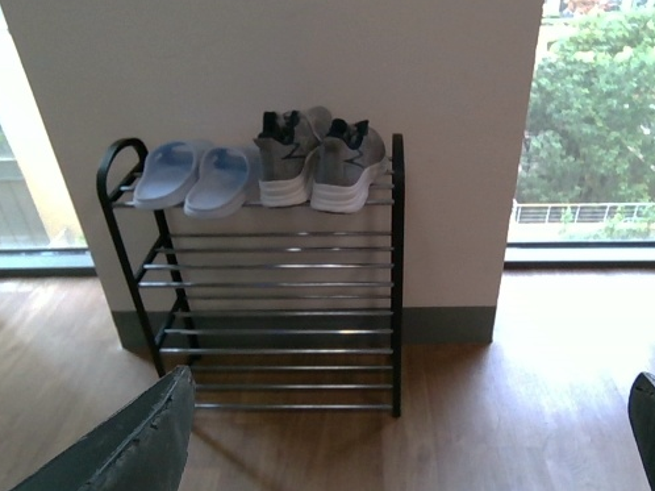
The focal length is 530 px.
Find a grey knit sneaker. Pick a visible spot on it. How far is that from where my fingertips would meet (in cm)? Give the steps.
Where the fingertips would meet: pixel (411, 386), depth ≈ 10.0 cm
Grey knit sneaker: pixel (288, 137), depth ≈ 79.8 cm
Ahead = object depth - fingertip depth = 79.8 - 10.0 = 69.8 cm
Right of the fingertips ≈ -13.2 cm
Down from the fingertips ≈ -22.2 cm
Distance = √(ahead² + right² + down²) = √(69.8² + (-13.2)² + (-22.2)²) = 74.4 cm
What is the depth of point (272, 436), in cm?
102.8
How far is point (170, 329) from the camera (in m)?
1.112
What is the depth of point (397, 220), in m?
0.865
